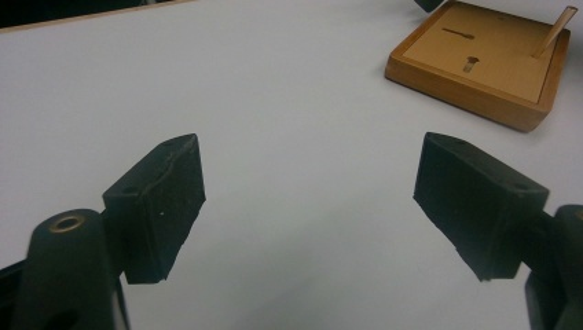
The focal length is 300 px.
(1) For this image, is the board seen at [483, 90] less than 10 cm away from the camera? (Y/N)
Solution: N
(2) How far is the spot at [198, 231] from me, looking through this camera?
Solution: Approximately 15.6 cm.
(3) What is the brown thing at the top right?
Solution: It looks like a wooden block or board with slots cut into its top.
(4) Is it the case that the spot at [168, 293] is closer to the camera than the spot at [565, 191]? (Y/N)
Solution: Y
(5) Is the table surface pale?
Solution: Yes, it's whitish grey.
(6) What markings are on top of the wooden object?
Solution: Its top has dark, keyhole-like slots.
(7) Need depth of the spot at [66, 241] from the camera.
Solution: 6.2 cm.
